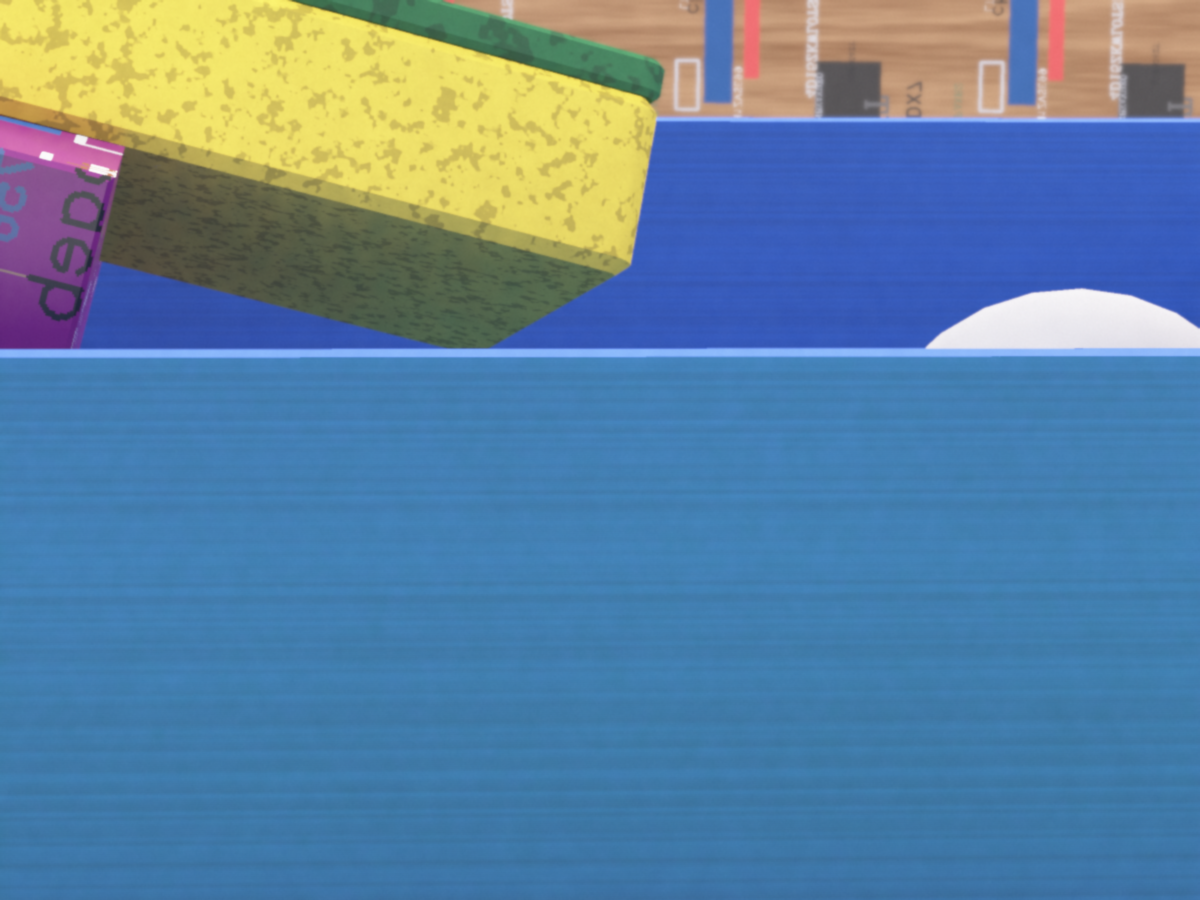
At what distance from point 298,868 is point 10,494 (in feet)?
0.198

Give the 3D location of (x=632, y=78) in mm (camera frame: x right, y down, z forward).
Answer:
(5, -55, 688)

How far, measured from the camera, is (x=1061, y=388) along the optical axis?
58.7 centimetres

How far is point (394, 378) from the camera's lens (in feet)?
1.907

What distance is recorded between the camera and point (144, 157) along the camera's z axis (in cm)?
66.7

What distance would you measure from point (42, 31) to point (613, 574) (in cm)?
13.2

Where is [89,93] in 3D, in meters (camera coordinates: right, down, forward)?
(-0.073, -0.051, 0.661)

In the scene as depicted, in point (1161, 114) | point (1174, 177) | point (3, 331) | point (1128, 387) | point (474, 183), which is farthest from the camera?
point (1161, 114)

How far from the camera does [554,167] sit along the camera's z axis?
68.2 cm

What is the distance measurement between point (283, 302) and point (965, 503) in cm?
18.0

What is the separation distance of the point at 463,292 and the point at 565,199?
0.036m

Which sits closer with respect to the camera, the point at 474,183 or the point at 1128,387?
the point at 1128,387

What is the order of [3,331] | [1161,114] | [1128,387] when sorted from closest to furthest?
[1128,387] < [3,331] < [1161,114]

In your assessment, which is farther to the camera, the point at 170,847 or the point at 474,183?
the point at 474,183

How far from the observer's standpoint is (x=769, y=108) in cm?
431.0

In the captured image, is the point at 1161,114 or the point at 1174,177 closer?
the point at 1174,177

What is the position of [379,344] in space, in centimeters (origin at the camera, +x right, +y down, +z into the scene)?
(-4.2, -2.0, 87.7)

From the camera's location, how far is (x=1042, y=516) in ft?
1.935

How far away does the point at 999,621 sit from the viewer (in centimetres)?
59.2

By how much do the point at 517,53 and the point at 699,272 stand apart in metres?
0.199

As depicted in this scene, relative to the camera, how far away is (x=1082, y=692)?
594 mm

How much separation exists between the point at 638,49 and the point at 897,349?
3.724 meters

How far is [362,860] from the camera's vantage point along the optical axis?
0.592 metres
